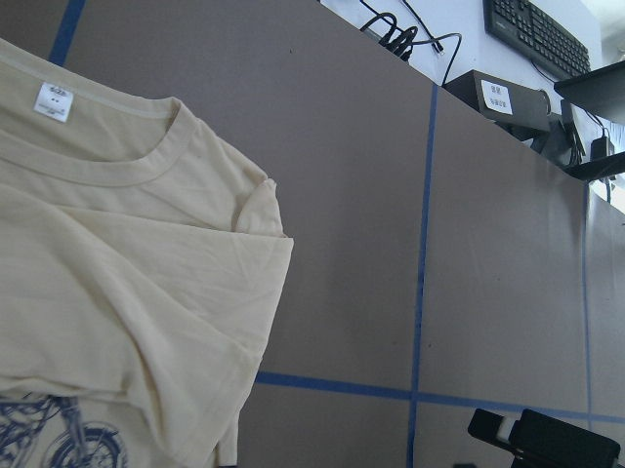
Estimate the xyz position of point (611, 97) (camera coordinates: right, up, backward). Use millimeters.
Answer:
(512, 240, -775)

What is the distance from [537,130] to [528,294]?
13.68 inches

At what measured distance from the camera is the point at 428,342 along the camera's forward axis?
512 millimetres

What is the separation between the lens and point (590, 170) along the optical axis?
2.751ft

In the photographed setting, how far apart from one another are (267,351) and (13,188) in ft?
0.738

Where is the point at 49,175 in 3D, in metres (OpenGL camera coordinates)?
(-0.182, 0.043, -0.313)

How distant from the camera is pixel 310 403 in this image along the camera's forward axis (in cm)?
40.8

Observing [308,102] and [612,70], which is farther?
[612,70]

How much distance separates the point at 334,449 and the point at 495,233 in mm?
372

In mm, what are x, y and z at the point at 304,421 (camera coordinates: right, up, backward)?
(-8, -164, -401)

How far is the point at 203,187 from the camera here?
37.9 centimetres

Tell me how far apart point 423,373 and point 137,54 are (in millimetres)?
419

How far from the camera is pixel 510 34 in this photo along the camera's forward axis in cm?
93.0

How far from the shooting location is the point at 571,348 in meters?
0.699

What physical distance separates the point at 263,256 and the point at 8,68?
0.739 feet

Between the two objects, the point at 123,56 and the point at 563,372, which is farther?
the point at 563,372

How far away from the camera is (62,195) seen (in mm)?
316

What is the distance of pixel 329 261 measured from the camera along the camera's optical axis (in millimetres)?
448

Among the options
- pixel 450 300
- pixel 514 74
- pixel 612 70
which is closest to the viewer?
pixel 450 300

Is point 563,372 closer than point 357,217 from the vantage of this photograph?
No

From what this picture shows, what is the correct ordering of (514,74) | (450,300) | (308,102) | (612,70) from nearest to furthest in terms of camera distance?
(308,102) < (450,300) < (612,70) < (514,74)

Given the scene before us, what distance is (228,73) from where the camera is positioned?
414 millimetres

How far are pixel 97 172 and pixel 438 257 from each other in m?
0.384
